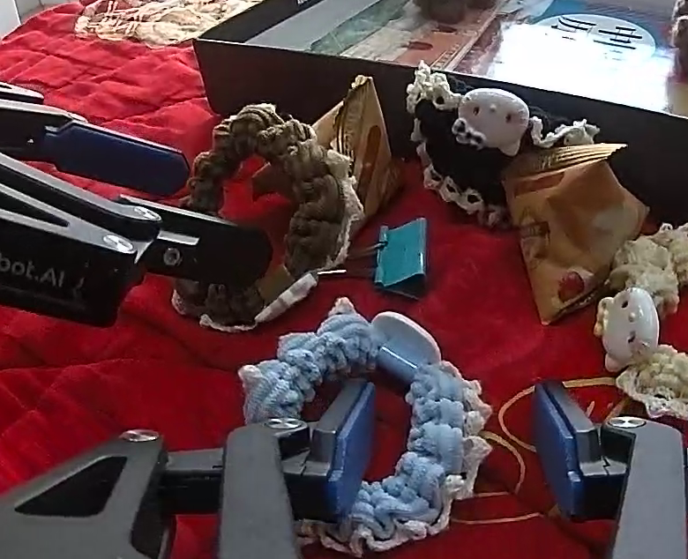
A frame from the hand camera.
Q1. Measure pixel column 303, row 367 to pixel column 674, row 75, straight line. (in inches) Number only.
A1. 9.9

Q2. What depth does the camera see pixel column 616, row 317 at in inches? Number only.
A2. 6.6

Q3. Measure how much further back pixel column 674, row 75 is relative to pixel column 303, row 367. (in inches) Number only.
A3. 5.5

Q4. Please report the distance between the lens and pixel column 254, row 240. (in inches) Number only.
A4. 7.3

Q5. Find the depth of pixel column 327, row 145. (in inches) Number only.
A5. 8.4

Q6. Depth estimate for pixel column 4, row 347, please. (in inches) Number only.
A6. 8.4

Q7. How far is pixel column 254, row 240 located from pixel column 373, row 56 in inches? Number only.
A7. 7.4

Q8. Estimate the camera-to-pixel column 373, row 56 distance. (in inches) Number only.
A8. 13.2

